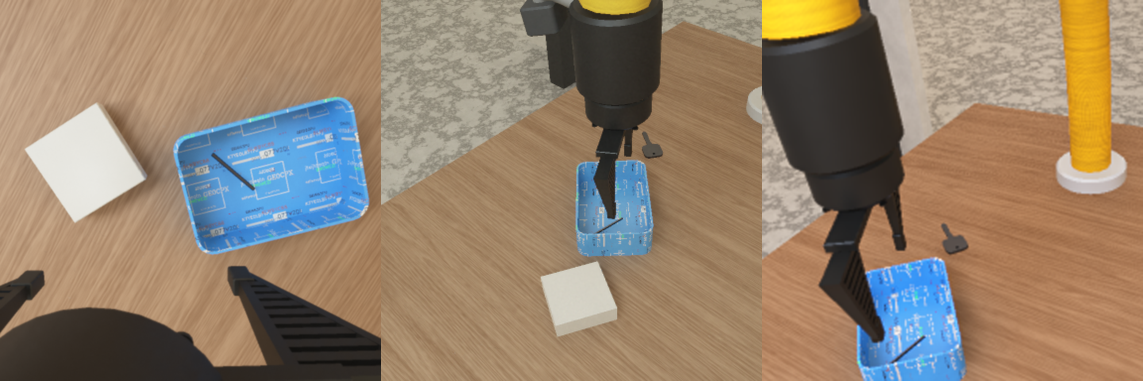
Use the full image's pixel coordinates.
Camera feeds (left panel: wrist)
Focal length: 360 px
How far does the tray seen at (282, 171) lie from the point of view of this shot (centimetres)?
29.3 cm from the camera.
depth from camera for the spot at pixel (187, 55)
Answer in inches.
It's roughly 10.9 in from the lens.
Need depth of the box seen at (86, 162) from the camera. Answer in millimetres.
Roughly 262 mm from the viewpoint.
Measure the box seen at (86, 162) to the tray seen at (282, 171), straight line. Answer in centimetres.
Around 15.5 cm.
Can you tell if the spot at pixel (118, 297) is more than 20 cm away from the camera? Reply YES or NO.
YES
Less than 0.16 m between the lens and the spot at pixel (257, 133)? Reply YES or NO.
NO
